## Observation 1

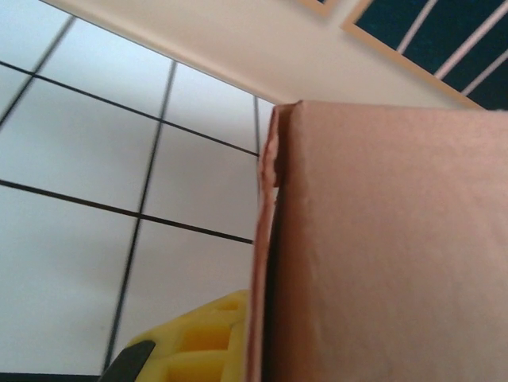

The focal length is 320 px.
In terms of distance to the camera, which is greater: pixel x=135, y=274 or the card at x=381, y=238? Pixel x=135, y=274
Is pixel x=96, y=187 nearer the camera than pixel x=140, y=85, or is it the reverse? Pixel x=96, y=187
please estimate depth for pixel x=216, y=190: 10.5 inches
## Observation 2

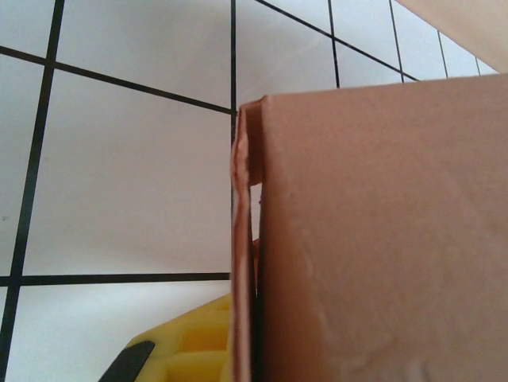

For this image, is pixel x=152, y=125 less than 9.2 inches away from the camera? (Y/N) Y
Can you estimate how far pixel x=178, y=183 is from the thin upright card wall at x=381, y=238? 5.7 inches
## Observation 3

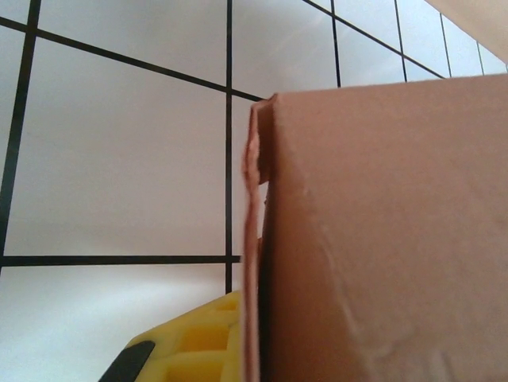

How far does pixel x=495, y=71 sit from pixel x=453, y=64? 5.3 inches
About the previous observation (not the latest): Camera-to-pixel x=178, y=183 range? 6.7 inches
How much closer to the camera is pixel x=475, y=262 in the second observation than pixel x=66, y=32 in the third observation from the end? 9.7 inches
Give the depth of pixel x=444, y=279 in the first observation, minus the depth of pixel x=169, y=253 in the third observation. -3.9 inches
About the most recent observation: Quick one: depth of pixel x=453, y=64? 15.1 inches
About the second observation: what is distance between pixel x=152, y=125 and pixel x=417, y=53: 13.0 inches
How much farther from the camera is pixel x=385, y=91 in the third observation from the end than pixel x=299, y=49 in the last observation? 7.2 inches
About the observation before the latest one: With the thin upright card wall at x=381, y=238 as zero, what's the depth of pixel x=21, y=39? 4.2 inches
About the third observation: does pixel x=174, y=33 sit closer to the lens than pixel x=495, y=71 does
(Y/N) Y
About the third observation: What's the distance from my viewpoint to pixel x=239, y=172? 7.3 inches
